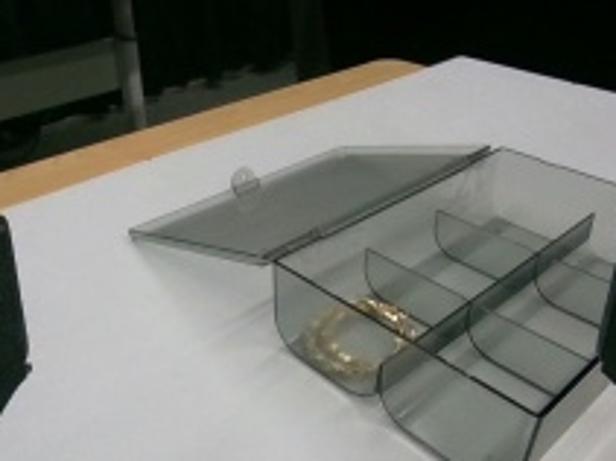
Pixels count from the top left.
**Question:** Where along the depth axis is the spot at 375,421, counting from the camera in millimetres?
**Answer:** 253 mm.

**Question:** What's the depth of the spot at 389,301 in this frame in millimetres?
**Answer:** 319 mm.

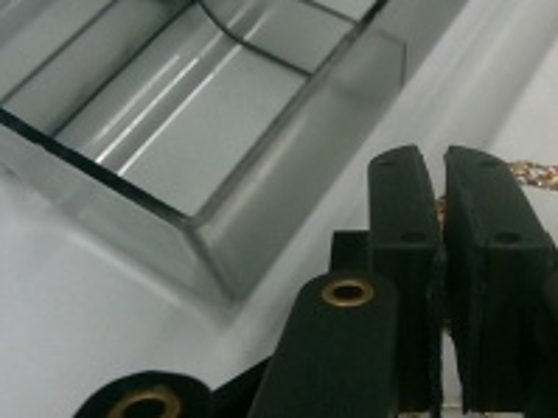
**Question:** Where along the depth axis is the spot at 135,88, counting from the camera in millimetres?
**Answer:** 161 mm.

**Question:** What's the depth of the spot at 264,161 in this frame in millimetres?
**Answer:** 96 mm.

